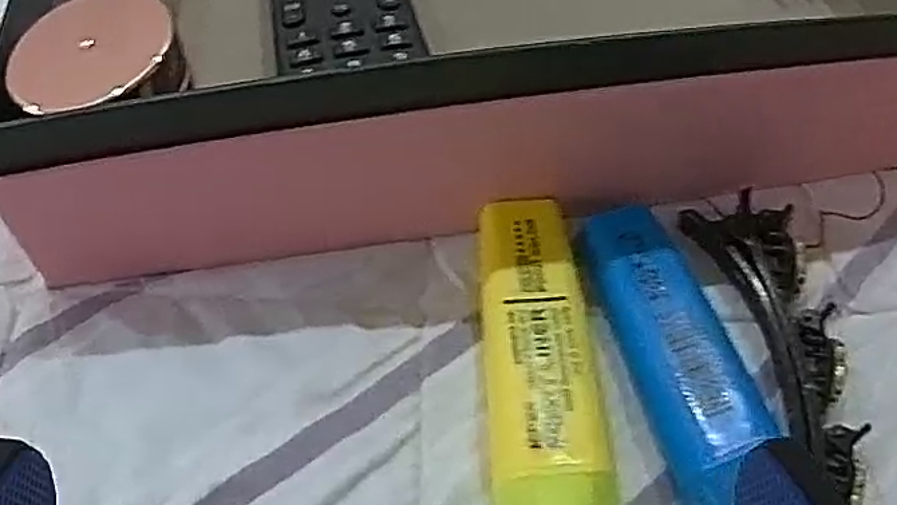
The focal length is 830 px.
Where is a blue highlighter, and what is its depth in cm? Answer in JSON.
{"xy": [679, 385], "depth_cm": 17.0}
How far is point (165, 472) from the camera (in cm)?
17.5
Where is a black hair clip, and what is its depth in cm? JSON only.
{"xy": [793, 320], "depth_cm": 18.0}
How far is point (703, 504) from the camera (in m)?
0.155
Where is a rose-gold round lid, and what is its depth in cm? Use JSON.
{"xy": [93, 56], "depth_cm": 18.4}
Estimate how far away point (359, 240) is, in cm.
20.9
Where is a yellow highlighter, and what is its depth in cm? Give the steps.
Position in the image: (542, 399)
Edges: (482, 421), (606, 413)
Size in the image = √((606 − 482)² + (421 − 413)²) = 124 px
Real size ≈ 2.7 cm
Distance from the camera = focal length × real size / size in the image = 830 × 2.7 / 124 = 18.1 cm
